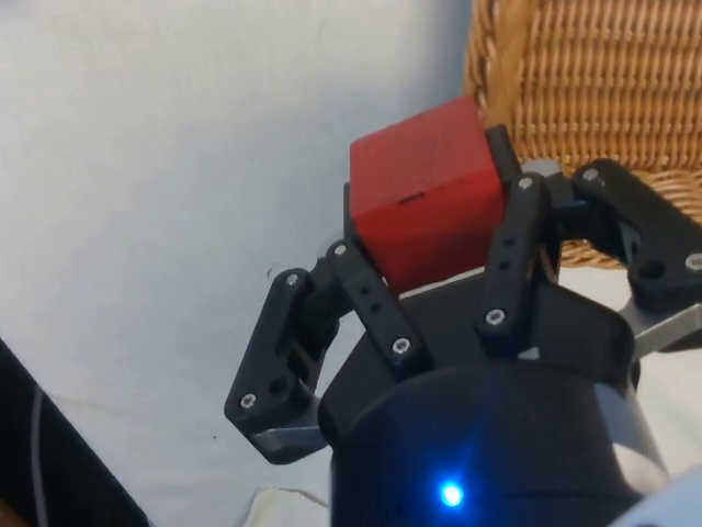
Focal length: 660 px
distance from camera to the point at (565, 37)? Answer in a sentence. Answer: The point at (565, 37) appears at a camera distance of 0.330 meters.
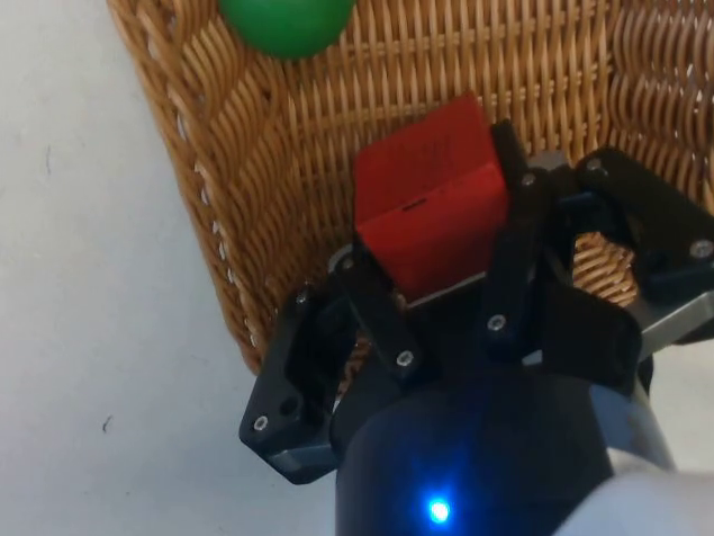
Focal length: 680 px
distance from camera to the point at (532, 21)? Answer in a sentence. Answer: The point at (532, 21) appears at a camera distance of 0.252 meters.
